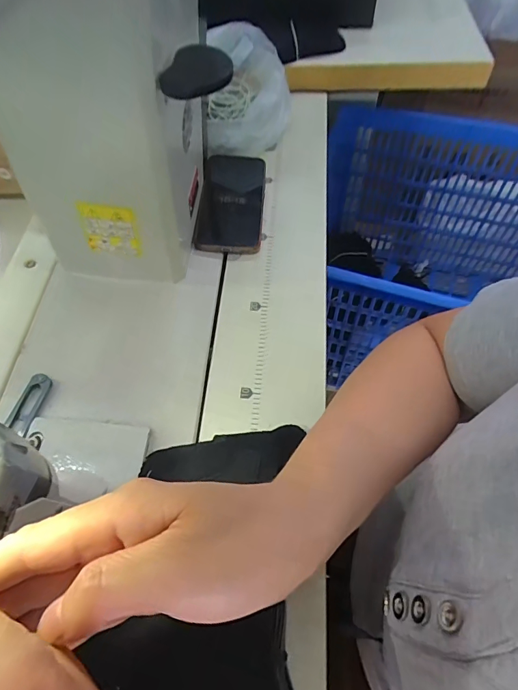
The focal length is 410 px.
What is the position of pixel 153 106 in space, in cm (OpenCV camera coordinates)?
(-7.3, -16.5, 28.3)

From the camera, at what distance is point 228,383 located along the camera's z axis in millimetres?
388

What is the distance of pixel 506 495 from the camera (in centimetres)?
18.6

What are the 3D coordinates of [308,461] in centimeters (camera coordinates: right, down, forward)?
(2.4, 5.7, 20.1)

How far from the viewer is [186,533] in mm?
149

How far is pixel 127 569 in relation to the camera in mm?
143

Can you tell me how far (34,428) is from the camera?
0.348 metres

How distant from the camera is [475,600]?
0.173 metres

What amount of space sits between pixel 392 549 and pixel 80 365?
332 mm

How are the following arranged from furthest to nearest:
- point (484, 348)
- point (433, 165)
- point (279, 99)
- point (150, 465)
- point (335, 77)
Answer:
point (433, 165) → point (335, 77) → point (279, 99) → point (150, 465) → point (484, 348)

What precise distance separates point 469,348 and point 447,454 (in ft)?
0.266

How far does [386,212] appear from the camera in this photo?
3.417 feet

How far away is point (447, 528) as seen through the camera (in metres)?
0.204

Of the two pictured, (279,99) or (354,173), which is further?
(354,173)

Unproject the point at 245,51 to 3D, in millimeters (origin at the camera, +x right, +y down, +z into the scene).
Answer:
(-18, -388, 540)

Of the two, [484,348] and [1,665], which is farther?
[484,348]

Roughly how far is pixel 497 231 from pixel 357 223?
0.332 metres

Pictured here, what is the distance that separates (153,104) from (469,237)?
37.56 inches

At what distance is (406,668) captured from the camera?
0.194 meters

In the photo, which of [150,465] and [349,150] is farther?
[349,150]

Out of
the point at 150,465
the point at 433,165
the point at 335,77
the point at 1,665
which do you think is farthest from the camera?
the point at 433,165

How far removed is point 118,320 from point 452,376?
0.997 ft

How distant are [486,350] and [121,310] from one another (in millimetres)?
323
